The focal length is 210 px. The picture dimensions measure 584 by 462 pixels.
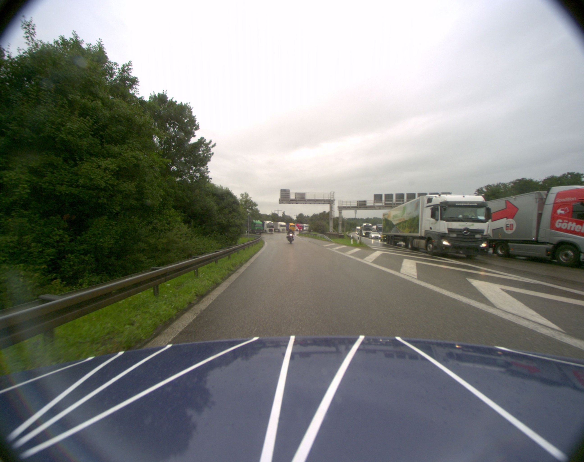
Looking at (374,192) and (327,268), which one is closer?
(327,268)

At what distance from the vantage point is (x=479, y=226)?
11292mm

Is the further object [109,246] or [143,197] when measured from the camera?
[143,197]

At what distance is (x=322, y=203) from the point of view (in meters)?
33.8

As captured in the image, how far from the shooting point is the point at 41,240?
6118 mm

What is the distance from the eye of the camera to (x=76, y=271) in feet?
22.5

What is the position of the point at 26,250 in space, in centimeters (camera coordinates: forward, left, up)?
(610, 793, -50)

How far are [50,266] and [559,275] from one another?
56.1 ft

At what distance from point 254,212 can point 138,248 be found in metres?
44.3

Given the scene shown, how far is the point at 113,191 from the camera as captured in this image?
7.50m

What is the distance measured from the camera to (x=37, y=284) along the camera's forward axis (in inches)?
200

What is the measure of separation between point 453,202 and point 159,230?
54.1 feet

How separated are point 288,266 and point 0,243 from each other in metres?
8.20

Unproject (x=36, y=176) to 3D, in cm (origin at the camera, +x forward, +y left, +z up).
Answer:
(725, 906, 200)

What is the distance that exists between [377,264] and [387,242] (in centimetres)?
1806

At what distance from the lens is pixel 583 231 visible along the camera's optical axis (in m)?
9.05

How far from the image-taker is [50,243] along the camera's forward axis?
622cm

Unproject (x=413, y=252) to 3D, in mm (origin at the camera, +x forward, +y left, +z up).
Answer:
(14257, -8377, -1300)

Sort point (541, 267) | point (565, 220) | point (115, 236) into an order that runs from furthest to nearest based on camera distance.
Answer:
point (565, 220), point (541, 267), point (115, 236)

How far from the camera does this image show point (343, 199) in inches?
1559

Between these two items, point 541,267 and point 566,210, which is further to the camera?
point 566,210

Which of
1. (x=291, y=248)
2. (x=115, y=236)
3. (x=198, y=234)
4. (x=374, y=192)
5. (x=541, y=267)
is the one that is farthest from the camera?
(x=374, y=192)

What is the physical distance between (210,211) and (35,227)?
14065 mm
